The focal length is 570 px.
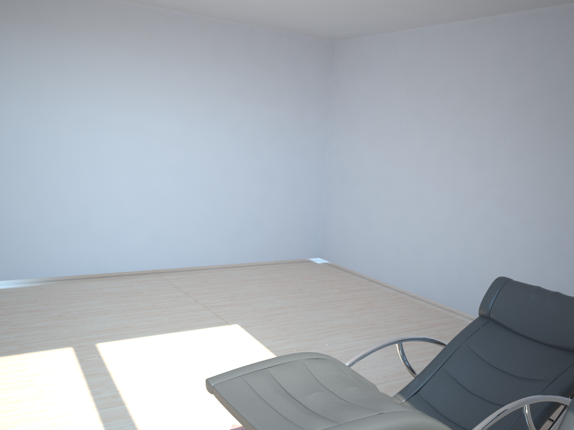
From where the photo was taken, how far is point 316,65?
728cm

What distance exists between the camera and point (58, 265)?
5964 mm

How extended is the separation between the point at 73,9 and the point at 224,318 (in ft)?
11.1

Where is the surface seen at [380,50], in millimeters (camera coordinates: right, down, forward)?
(1101, -1948, 6682)

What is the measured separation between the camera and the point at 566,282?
4.77 meters

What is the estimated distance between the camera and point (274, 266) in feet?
23.8

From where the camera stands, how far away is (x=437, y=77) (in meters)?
5.95

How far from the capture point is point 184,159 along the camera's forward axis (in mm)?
6528

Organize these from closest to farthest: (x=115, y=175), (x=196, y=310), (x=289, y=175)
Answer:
1. (x=196, y=310)
2. (x=115, y=175)
3. (x=289, y=175)

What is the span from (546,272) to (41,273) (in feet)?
16.1

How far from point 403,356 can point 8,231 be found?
14.2 feet

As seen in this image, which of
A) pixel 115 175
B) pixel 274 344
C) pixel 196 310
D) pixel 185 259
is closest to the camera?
pixel 274 344

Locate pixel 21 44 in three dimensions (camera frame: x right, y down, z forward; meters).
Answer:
(-2.54, -1.63, 5.46)

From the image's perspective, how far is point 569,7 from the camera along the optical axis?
472 centimetres

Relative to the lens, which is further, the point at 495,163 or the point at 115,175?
the point at 115,175

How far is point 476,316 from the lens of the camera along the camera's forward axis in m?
5.56

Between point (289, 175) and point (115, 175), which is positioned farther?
point (289, 175)

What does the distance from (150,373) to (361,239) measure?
3.72 metres

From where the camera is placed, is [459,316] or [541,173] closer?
[541,173]

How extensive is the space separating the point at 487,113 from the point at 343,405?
13.4 ft

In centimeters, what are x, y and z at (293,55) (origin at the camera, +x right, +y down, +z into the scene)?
(8, -200, 708)

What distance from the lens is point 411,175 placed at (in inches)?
247

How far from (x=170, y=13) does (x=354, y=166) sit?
110 inches
